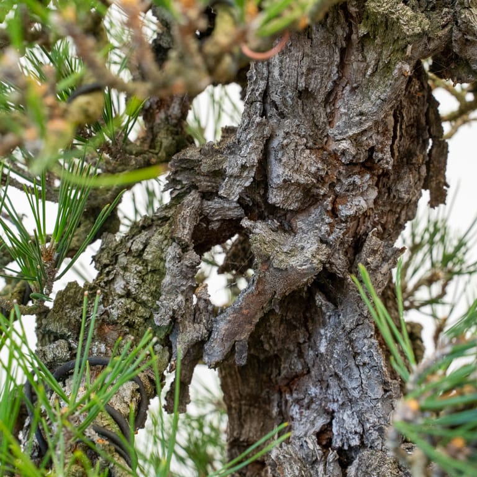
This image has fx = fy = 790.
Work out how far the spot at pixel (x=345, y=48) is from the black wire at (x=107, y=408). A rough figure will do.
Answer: 7 inches
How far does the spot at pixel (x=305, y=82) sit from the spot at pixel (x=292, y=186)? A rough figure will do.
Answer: 2 inches
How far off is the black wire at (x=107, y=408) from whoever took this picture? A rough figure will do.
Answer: 12 inches
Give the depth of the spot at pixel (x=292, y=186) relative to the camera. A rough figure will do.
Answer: 14 inches
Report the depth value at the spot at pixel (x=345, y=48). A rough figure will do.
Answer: 14 inches
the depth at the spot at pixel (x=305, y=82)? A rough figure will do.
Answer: 14 inches
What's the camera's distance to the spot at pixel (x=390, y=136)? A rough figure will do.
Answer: 14 inches
